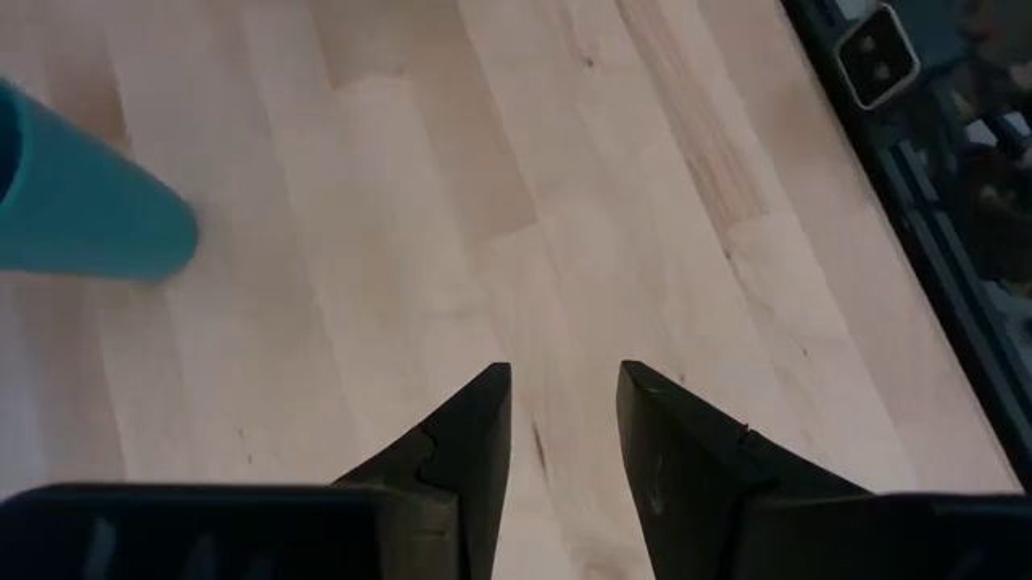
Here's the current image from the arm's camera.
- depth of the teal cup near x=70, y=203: 22.6cm
